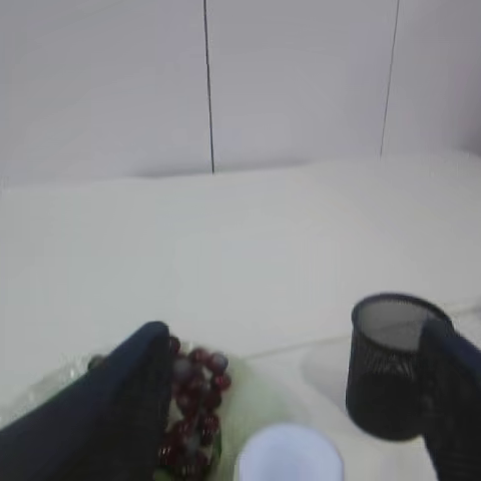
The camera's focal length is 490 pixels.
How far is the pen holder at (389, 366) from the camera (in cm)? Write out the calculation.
Real size ≈ 12.4 cm
Edges: (369, 433), (409, 295)
Apparent size = √((409 − 369)² + (433 − 295)²) = 144 px
Distance = focal length × real size ÷ apparent size = 490 × 12.4 ÷ 144 = 42.2 cm
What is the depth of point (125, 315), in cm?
56.9
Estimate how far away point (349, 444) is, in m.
0.420
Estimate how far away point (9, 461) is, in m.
0.065
